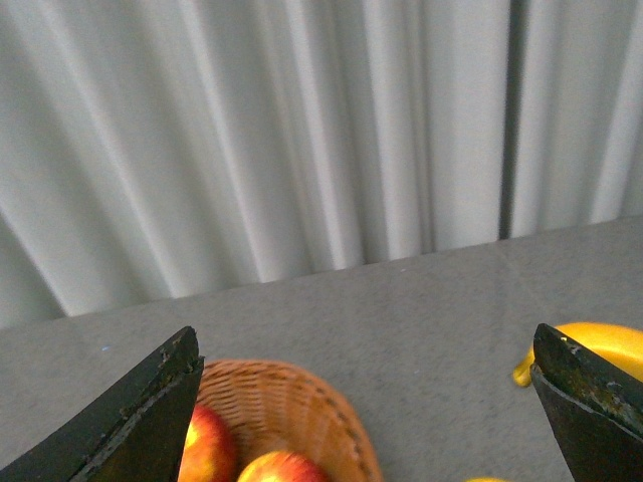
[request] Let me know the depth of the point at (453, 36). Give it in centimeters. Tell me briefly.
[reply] Depth: 45.2 centimeters.
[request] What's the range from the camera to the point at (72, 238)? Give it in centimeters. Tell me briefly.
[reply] Maybe 53.8 centimeters.
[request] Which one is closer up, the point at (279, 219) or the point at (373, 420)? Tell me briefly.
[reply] Going with the point at (373, 420).
